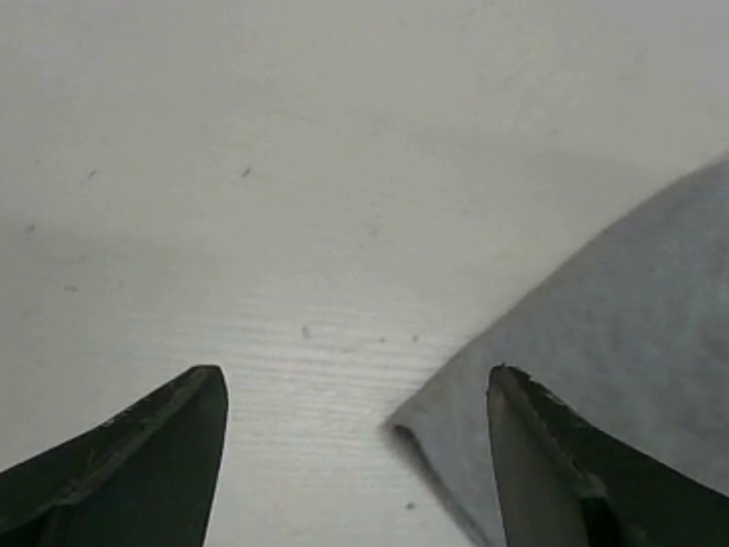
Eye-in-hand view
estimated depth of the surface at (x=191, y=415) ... 129 millimetres
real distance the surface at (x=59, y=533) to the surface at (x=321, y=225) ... 231 millimetres
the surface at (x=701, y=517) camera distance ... 74 millimetres
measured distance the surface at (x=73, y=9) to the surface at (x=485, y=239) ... 184 millimetres
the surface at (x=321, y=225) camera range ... 303 millimetres
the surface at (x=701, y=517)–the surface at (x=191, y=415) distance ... 82 millimetres
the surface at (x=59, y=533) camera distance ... 77 millimetres
